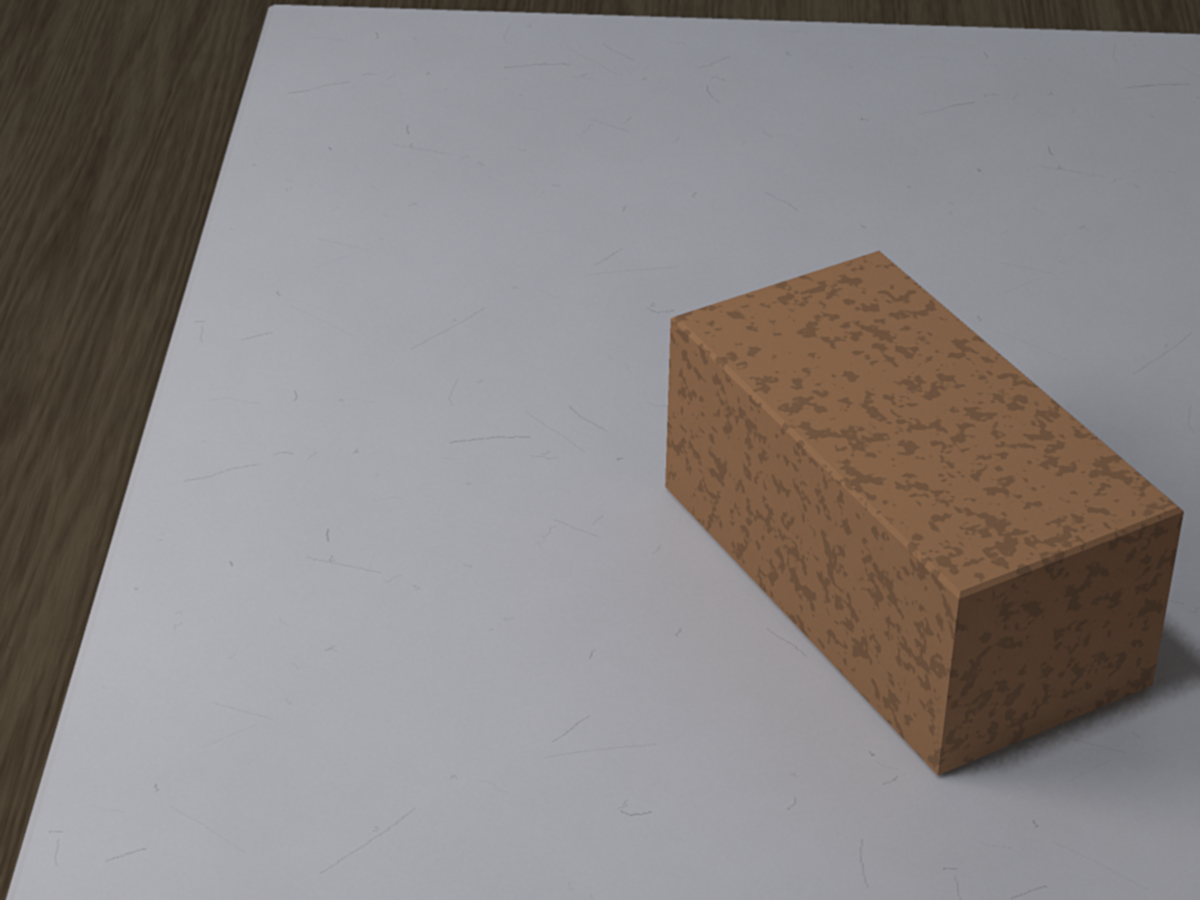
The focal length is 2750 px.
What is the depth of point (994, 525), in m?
0.480
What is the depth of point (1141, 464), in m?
0.564
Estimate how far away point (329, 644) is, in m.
0.518
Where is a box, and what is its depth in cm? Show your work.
Position in the image: (918, 507)
Edge pixels: (733, 297), (1114, 700)
Span in the image = √((1114 - 733)² + (700 - 297)²) = 555 px
Physical span ≈ 10.6 cm
Depth = focal length · physical span / span in the image = 2750 · 10.6 / 555 = 52.5 cm
